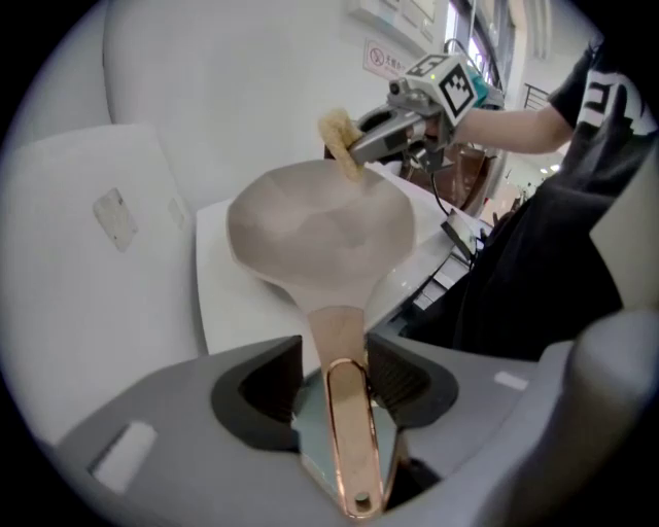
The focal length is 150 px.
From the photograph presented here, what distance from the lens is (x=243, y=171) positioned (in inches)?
13.33

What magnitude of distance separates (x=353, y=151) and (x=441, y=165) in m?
0.14

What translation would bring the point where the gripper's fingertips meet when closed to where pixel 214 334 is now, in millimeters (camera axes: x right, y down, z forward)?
(-144, 30, 36)

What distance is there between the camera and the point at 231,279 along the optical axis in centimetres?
19.8

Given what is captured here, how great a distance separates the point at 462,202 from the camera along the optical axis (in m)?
0.51

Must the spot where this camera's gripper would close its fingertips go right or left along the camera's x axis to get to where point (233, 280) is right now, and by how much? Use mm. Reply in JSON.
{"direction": "left", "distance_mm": 146}

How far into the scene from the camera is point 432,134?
14.3cm

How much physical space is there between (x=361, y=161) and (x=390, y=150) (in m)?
0.04

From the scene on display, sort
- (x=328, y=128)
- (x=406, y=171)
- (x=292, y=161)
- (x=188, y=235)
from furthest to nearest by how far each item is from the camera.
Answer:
(x=406, y=171) → (x=292, y=161) → (x=188, y=235) → (x=328, y=128)

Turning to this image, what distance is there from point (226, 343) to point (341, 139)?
26.3cm

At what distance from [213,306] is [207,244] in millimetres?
136

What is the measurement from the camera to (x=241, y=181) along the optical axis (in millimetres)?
352

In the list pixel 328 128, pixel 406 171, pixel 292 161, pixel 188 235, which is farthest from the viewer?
pixel 406 171

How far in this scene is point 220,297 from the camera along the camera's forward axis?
17.8 centimetres

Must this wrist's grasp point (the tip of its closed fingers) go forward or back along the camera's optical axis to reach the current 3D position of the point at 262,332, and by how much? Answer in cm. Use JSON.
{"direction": "forward", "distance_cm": 4.7}

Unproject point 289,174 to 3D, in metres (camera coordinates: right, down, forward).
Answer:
(-0.089, -0.189, 0.301)

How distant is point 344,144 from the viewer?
0.15 metres

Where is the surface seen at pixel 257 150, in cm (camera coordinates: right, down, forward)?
(-18.8, -28.7, 32.6)

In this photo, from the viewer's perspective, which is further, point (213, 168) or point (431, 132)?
point (213, 168)

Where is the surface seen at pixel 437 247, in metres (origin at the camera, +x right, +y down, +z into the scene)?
(0.227, -0.032, 0.297)

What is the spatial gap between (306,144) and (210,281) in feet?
1.41

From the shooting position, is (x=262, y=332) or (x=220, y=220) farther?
(x=220, y=220)

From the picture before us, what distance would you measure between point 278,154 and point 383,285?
421 millimetres

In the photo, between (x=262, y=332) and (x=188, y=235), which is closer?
(x=262, y=332)

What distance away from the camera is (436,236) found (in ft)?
1.07

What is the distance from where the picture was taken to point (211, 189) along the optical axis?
315 millimetres

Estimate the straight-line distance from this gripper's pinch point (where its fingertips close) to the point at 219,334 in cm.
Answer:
14.5
